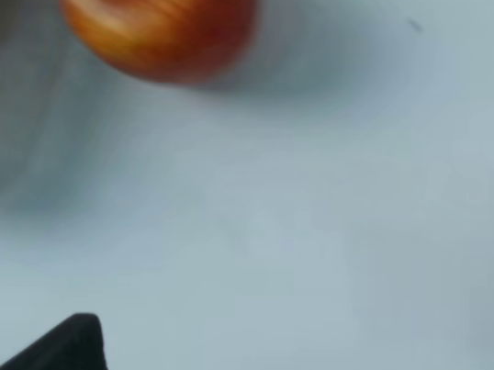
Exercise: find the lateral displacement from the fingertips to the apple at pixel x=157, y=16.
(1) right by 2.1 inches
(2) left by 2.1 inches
(2)
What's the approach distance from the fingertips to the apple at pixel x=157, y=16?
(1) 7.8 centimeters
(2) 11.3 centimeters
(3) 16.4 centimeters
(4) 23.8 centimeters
(2)
